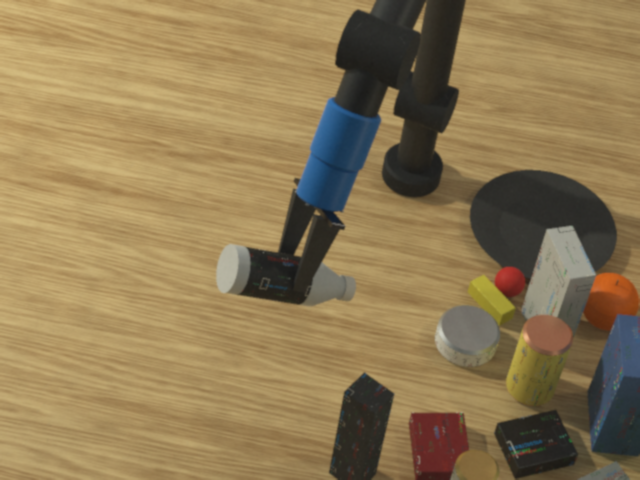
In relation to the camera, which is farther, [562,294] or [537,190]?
[537,190]

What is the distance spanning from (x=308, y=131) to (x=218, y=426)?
0.555 metres

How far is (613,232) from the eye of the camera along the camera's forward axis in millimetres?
2275

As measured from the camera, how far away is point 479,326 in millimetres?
2115

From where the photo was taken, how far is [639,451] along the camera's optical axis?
2.034m

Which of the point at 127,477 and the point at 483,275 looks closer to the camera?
the point at 127,477

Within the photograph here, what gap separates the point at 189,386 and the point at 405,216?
439 mm

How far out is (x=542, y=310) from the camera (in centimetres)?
210.6

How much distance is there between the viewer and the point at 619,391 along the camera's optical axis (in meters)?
1.937

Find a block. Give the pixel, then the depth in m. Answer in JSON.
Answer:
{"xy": [491, 299], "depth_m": 2.160}

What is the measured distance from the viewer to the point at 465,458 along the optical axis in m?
1.856

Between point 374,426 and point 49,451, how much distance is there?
0.420 metres

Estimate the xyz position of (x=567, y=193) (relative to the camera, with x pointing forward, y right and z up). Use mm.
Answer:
(2326, 368, 69)

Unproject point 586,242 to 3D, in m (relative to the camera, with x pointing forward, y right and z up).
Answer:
(2.273, 0.388, -0.004)

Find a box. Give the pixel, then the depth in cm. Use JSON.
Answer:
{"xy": [617, 392], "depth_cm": 193.9}

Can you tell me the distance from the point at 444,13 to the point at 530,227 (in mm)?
394

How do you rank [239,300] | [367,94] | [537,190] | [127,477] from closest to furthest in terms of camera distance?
[367,94] < [127,477] < [239,300] < [537,190]

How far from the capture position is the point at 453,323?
2114 millimetres

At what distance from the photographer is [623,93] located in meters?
2.497
